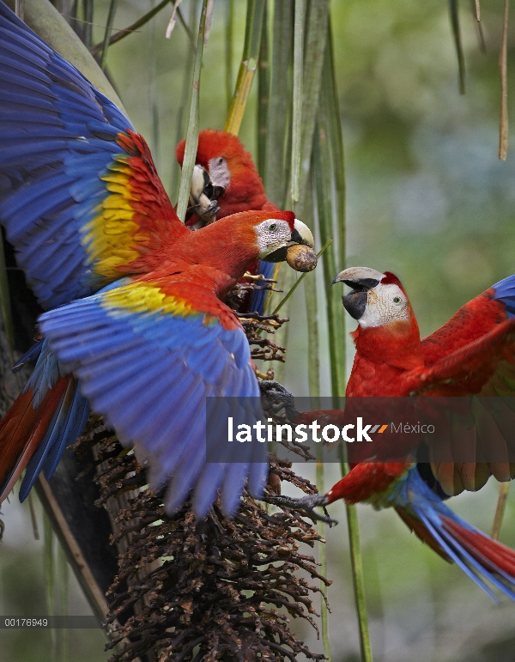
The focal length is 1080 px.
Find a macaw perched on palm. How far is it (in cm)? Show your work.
Pixel: (227, 192)
Opposite edges: (206, 129), (263, 311)
Span in the image = √((263 - 206)² + (311 - 129)²) = 191 px
Physical span ≈ 24.0 cm
Depth = focal length × physical span / span in the image = 1080 × 24.0 / 191 = 135.7 cm
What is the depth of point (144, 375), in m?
0.794
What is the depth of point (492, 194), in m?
1.765
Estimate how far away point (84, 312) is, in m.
0.831
